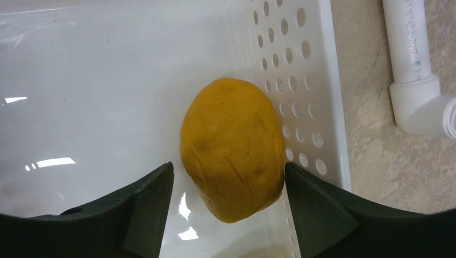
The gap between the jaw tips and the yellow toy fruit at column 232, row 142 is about 3 centimeters.
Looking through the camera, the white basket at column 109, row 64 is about 15 centimeters away.
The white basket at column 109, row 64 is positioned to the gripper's left.
